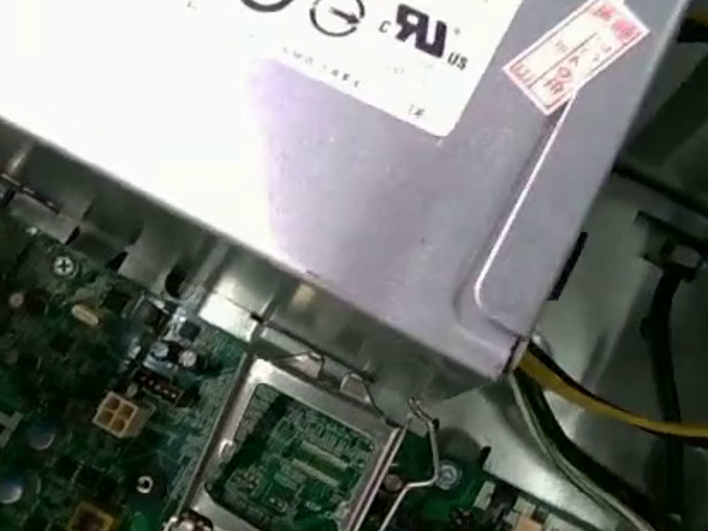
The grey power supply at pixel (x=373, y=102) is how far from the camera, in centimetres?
roughly 7.1 cm
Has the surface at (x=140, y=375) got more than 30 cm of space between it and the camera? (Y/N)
N
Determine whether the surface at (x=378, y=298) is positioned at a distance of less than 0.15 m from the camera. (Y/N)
Y
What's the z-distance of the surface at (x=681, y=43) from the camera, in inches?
roughly 6.0 in
